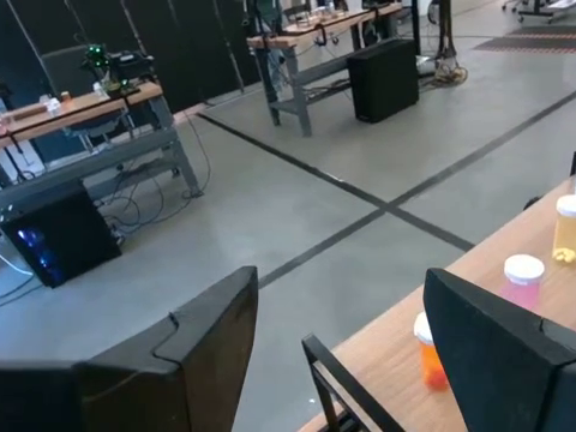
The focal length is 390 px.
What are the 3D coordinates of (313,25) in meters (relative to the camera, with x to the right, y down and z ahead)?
(0.225, -1.630, 3.324)

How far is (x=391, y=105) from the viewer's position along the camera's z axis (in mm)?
3485

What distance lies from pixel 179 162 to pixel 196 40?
2.321 metres

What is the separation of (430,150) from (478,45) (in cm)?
294.1

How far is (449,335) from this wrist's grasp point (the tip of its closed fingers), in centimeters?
3.0

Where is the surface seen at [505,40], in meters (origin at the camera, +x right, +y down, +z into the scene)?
(2.725, -2.201, 4.671)

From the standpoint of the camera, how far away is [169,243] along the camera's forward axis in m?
2.561

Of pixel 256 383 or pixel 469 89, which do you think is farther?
pixel 469 89

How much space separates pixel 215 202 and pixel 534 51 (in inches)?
150.06

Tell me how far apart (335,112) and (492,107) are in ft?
4.863

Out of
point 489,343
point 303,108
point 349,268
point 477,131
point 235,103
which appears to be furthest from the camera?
point 235,103

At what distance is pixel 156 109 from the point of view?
9.317ft

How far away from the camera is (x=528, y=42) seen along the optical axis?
4.351m

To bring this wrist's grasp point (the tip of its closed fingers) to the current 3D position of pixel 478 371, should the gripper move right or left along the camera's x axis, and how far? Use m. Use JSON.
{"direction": "right", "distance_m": 0.022}

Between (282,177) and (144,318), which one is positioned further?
(282,177)

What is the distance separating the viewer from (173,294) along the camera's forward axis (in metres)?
2.100

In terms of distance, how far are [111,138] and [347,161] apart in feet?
5.888

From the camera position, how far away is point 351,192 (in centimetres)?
256.8

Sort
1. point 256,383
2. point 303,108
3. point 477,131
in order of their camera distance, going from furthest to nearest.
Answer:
1. point 303,108
2. point 477,131
3. point 256,383

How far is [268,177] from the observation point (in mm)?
3069

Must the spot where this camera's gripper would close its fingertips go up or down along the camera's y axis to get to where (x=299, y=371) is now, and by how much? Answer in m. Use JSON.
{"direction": "down", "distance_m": 0.585}

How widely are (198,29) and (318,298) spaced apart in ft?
13.045

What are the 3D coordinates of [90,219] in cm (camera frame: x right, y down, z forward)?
(-123.0, 1.9, 250.4)

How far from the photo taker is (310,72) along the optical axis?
349.1 centimetres

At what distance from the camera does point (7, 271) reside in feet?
8.996

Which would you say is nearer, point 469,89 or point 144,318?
point 144,318

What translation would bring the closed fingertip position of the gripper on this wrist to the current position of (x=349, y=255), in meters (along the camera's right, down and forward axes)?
(0.309, 0.185, 1.916)
